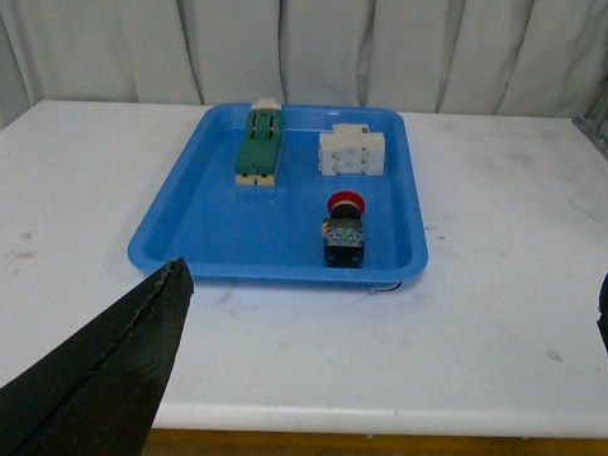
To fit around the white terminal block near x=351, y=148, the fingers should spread 74 millimeters.
